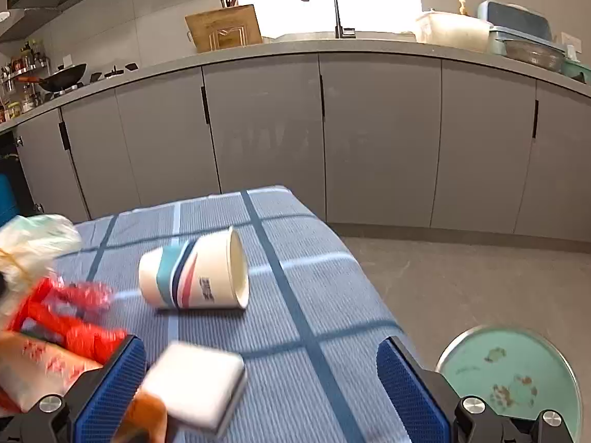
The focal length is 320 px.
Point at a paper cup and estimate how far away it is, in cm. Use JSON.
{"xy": [195, 277], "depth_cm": 24.9}
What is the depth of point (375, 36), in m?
1.215
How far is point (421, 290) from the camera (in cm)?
97.2
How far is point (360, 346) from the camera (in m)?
0.223
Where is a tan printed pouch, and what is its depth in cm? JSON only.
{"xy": [37, 369], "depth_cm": 16.4}
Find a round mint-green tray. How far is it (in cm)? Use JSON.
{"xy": [511, 379], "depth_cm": 32.2}
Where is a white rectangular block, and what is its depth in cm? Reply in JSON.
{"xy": [197, 392], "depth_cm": 17.8}
